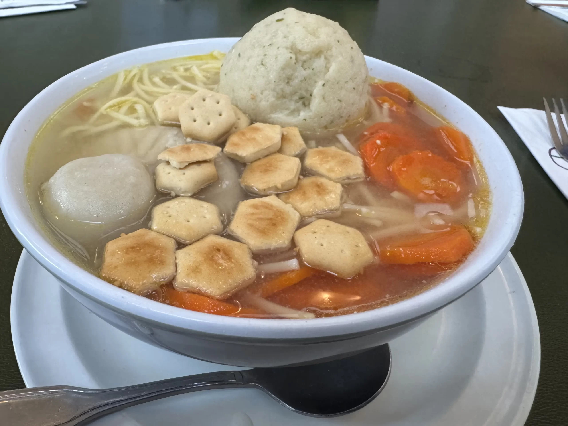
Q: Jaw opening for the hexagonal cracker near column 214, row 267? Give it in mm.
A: Roughly 24 millimetres.
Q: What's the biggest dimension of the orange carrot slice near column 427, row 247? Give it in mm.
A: I'd say 31 millimetres.
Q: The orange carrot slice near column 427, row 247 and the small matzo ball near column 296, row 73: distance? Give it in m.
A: It comes to 0.088 metres.
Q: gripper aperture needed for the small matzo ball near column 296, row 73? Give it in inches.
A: About 2.3 inches, judging by the image.
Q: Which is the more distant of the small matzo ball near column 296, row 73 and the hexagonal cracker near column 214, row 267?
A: The small matzo ball sits farther back.
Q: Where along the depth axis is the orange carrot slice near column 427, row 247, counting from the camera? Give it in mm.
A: Looks like 182 millimetres.
